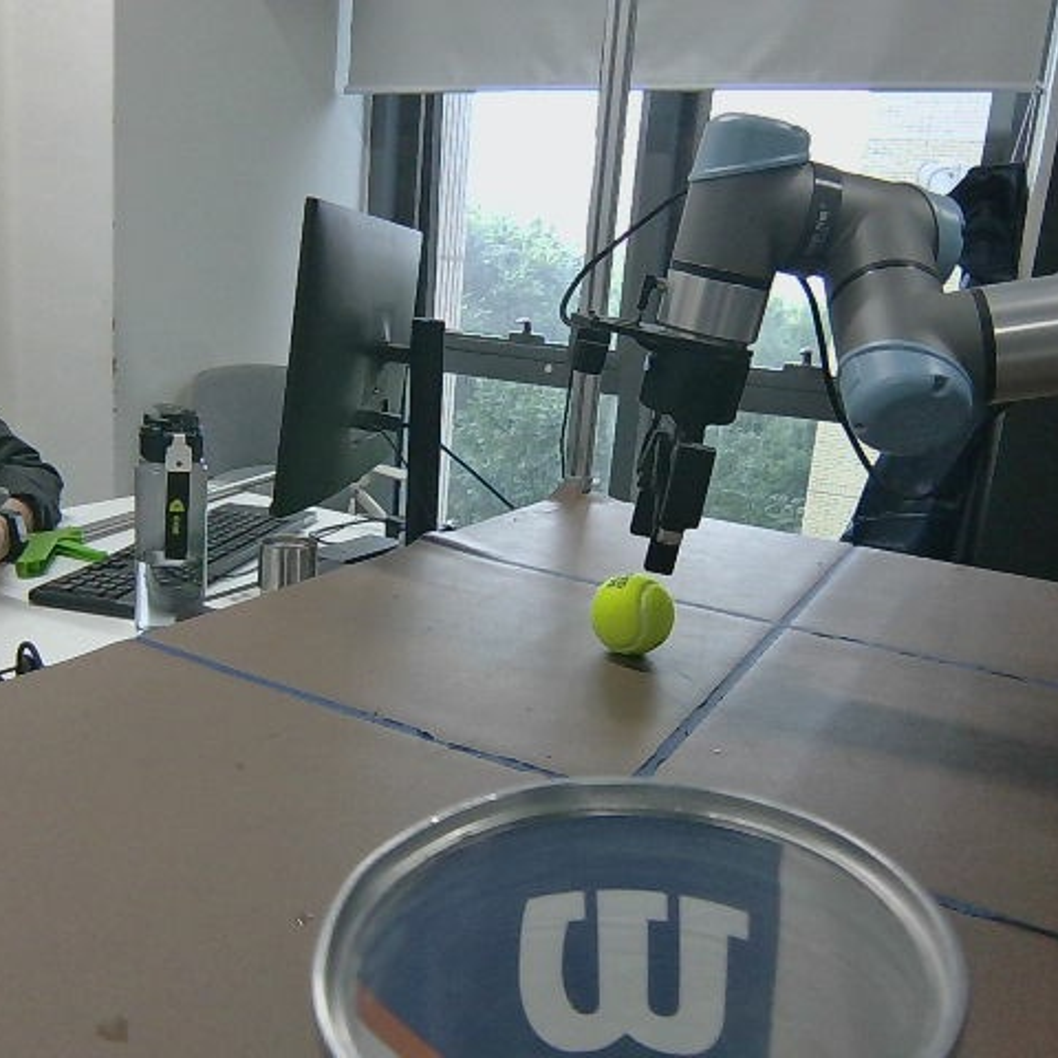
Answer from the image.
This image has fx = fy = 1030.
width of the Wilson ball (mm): 65
